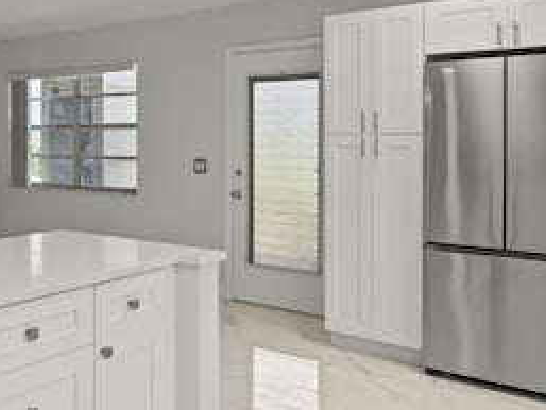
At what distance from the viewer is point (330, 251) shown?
458 centimetres

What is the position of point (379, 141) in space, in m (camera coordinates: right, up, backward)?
(0.61, 0.40, -4.29)

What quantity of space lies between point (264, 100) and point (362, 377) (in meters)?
2.25

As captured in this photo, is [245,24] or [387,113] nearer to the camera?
[387,113]

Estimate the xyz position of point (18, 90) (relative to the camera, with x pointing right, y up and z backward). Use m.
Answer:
(-2.73, 1.22, -6.83)

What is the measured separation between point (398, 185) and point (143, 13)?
2.64m

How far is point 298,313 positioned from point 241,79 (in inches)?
72.8

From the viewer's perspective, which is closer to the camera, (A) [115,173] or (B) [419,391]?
(B) [419,391]

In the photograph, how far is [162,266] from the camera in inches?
95.6

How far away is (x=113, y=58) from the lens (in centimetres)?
602

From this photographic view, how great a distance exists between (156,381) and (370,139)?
2.36 m

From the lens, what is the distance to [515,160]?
12.7 feet

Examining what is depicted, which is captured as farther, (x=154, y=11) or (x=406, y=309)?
(x=154, y=11)

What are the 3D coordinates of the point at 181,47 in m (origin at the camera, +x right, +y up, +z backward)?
(-0.77, 1.34, -5.64)

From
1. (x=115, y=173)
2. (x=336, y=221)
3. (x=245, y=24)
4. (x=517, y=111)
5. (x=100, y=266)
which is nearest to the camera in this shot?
(x=100, y=266)

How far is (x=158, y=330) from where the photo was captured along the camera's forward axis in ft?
8.02

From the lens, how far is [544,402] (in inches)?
154

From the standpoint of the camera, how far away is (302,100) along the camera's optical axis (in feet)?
17.1

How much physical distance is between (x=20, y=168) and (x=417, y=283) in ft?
14.6

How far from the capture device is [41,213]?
22.1 ft

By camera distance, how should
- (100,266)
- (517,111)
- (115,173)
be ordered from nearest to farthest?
1. (100,266)
2. (517,111)
3. (115,173)

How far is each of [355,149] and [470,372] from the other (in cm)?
137

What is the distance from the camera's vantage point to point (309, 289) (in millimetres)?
5302
